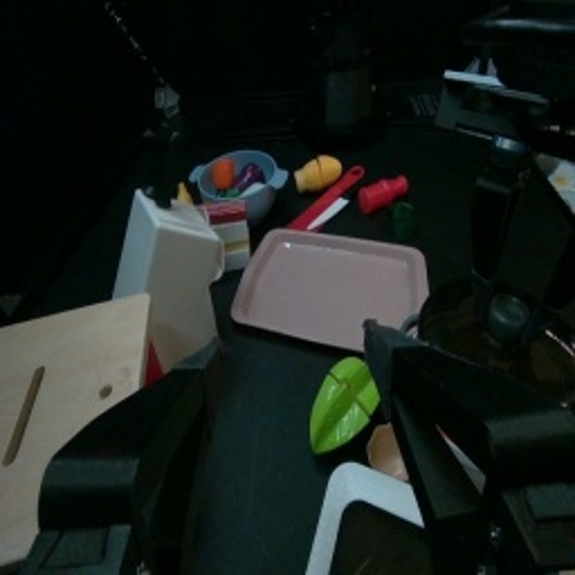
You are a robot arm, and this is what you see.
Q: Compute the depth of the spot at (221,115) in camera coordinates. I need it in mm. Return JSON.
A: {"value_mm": 981}
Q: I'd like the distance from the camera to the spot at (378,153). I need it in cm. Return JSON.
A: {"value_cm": 71.0}
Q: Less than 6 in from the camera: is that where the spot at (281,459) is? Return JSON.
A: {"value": false}
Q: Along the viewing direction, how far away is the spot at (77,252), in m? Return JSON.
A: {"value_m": 0.630}
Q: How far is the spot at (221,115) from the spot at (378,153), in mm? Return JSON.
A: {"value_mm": 485}
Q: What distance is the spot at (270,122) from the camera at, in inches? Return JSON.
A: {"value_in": 35.7}
